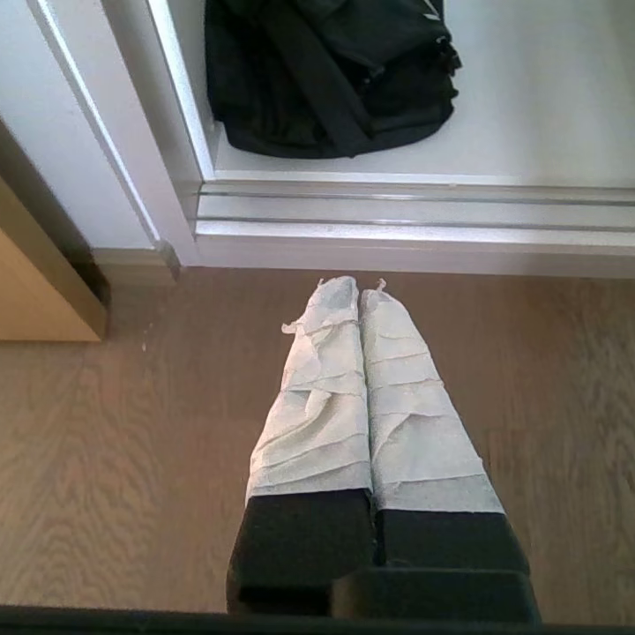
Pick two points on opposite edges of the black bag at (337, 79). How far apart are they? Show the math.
True span ≈ 33.7 cm
Endpoints: (207, 79), (451, 79)
Span in pixels = 451 - 207 = 244 px
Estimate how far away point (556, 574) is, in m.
0.646
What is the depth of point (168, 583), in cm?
65.8
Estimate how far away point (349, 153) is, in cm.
73.8
